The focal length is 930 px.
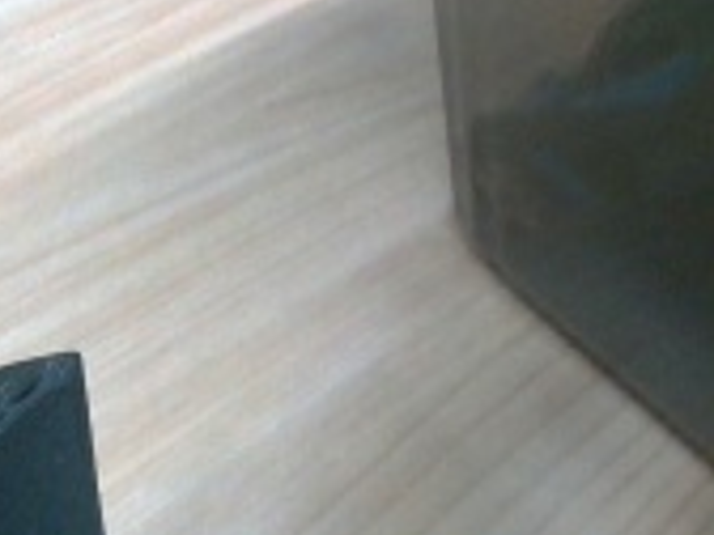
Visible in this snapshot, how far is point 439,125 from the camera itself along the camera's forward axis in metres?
0.245

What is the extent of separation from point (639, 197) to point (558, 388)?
5.0cm

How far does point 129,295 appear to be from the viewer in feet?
0.690

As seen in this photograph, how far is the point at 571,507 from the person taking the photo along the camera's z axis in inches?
6.62

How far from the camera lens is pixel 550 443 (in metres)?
0.178

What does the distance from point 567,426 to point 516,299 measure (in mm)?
35

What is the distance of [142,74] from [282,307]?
0.311 ft

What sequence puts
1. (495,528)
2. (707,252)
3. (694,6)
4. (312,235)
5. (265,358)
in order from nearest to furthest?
(694,6)
(707,252)
(495,528)
(265,358)
(312,235)

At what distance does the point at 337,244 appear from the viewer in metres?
0.218

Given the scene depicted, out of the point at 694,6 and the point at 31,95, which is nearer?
the point at 694,6

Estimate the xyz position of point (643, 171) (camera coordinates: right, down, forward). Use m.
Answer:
(0.047, -0.016, 0.150)

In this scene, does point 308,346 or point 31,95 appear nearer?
point 308,346

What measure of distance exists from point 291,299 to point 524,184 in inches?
2.31

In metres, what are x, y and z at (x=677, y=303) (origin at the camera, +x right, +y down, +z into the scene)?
(0.056, 0.006, 0.157)

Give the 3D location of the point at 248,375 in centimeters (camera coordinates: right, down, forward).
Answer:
(-2.2, 2.3, 19.3)

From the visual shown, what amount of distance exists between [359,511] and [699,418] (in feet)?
0.220

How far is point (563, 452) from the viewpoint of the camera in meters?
0.176

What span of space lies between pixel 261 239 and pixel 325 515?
2.90 inches

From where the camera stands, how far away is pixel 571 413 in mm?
182

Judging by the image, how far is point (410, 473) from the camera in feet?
0.575

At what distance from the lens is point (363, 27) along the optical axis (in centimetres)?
27.6

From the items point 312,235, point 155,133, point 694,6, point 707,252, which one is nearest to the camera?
point 694,6

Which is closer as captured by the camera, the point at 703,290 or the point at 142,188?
the point at 703,290
